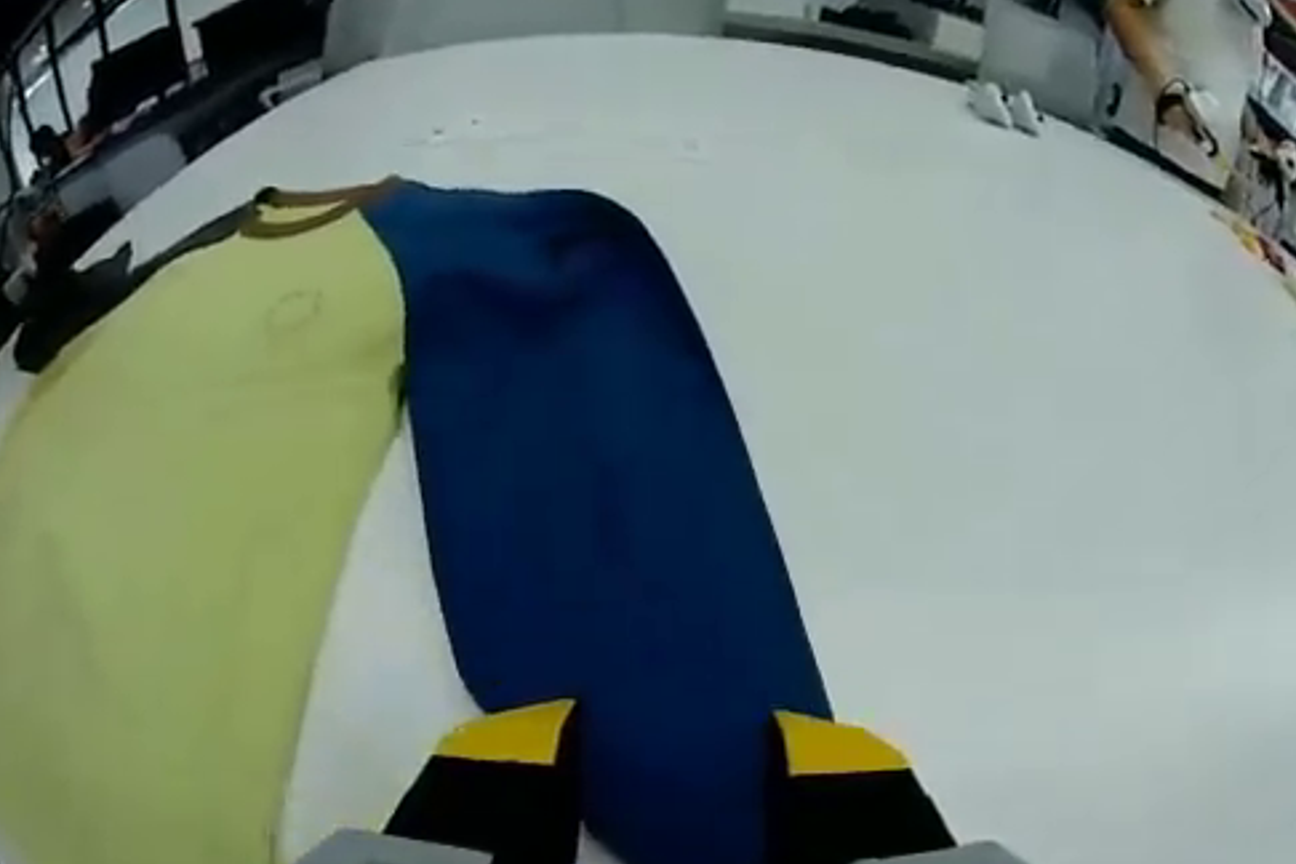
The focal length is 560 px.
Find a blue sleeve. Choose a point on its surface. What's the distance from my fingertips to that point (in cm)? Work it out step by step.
Where the fingertips would meet: pixel (708, 685), depth: about 12.8 cm
Blue sleeve: pixel (574, 484), depth: about 17.2 cm
Ahead = object depth - fingertip depth = 17.2 - 12.8 = 4.4 cm
Right of the fingertips: about -3.8 cm
Down from the fingertips: about -4.7 cm
Straight-line distance = sqrt(ahead^2 + right^2 + down^2) = sqrt(4.4^2 + (-3.8)^2 + (-4.7)^2) = 7.5 cm
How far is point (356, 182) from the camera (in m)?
0.34
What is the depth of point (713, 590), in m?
0.15
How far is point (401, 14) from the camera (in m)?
1.47
